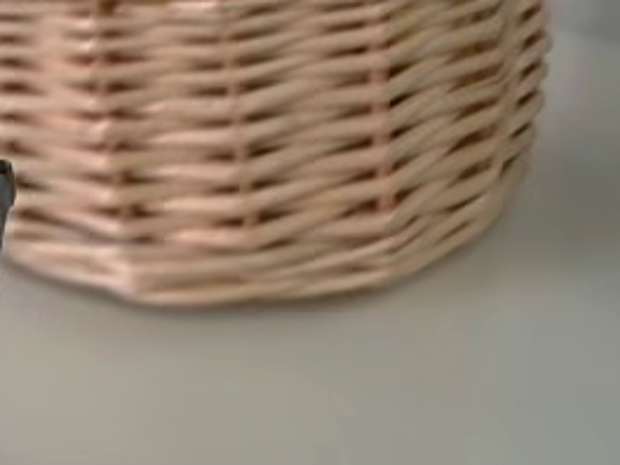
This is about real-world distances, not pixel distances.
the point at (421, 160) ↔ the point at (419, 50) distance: 0.030 metres
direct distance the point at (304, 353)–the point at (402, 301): 0.034 metres
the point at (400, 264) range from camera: 0.248 metres
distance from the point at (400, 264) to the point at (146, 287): 0.066 metres
